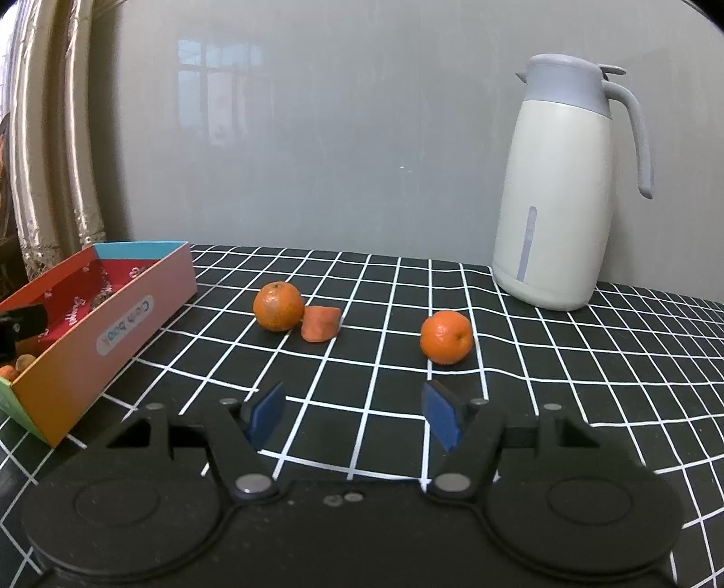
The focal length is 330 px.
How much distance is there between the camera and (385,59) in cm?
34.4

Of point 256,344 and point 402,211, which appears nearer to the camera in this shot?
point 256,344

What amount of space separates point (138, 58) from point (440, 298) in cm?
64.5

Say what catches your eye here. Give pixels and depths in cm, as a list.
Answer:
- checked counter [521, 376]: 22.5 cm
- tall cream jug [557, 213]: 26.5 cm

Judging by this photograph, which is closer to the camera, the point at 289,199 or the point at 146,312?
the point at 146,312

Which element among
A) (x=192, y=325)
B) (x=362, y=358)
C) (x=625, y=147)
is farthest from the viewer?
(x=625, y=147)

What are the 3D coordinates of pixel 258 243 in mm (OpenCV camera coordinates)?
(-149, -97, 501)

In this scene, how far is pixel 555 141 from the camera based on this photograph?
0.242 m

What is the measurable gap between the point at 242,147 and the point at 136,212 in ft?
0.902

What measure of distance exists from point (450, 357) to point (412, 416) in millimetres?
54

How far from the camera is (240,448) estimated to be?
0.067 metres

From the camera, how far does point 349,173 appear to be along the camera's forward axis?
42.5 cm

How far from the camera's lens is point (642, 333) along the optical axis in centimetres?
26.7

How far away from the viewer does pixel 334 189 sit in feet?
1.443

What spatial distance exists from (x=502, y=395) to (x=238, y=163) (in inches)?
17.90

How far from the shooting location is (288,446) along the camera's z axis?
0.176 meters

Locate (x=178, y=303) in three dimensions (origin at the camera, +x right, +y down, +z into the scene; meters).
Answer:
(-0.173, -0.002, 0.300)

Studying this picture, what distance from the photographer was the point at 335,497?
53mm
